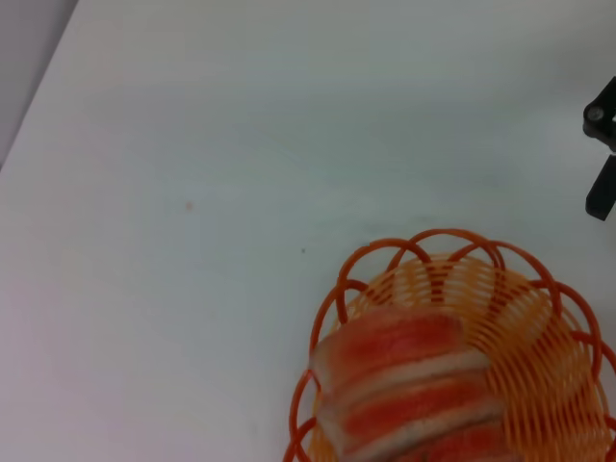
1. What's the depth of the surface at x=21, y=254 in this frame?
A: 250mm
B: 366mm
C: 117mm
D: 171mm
B
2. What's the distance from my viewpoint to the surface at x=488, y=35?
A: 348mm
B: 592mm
A
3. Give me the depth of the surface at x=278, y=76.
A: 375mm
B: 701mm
A
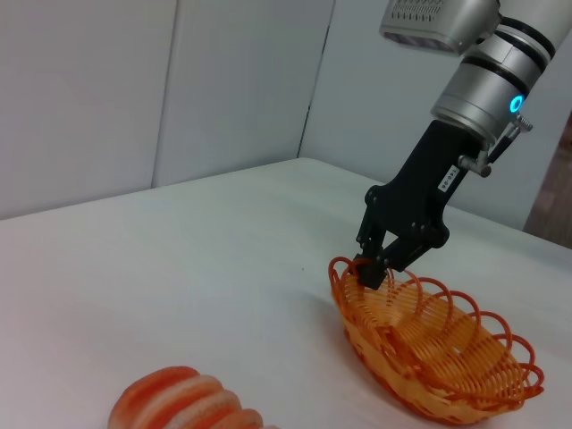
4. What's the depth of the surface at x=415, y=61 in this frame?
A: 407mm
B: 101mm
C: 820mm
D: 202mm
C
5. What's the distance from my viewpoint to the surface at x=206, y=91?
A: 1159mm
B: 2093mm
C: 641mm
C
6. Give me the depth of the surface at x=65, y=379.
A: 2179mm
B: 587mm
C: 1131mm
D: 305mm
D
